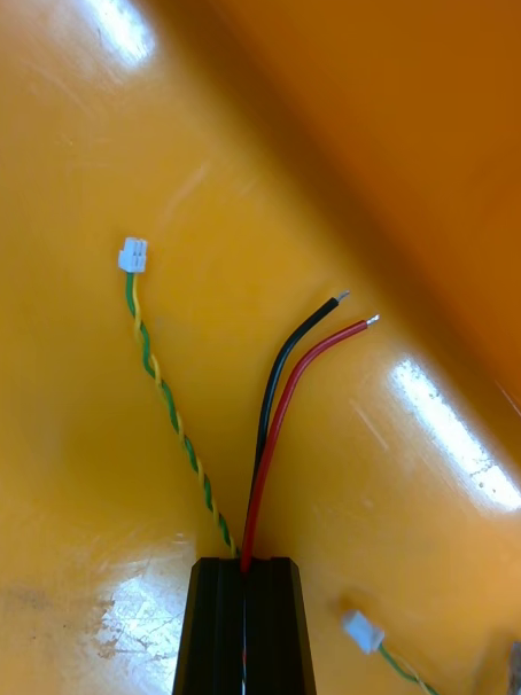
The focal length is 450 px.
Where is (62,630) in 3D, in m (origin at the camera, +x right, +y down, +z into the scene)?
(-0.046, 0.066, 0.103)

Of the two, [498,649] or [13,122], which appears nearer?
[13,122]

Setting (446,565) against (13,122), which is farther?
(446,565)

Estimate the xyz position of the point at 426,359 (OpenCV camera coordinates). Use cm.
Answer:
(3.5, 0.3, 9.6)

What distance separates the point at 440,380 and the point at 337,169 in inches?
1.89

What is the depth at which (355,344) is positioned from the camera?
0.09 meters

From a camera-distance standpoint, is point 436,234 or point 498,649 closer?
point 436,234

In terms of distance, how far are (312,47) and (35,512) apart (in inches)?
4.23

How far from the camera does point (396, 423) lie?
0.10 metres

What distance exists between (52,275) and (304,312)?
0.05 metres

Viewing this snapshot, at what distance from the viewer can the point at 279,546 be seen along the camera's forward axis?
102 millimetres

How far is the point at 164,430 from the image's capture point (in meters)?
0.10

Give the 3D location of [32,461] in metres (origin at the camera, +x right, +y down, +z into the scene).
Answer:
(-0.048, 0.024, 0.094)

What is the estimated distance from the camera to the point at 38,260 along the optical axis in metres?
0.09

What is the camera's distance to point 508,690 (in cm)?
11.6

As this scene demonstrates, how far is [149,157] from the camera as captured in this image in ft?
0.27

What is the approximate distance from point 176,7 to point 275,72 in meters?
0.02

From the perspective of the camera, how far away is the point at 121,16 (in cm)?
7.8

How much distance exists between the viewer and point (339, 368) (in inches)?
3.72

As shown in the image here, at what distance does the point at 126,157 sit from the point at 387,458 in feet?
0.27

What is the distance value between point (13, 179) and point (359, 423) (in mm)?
83
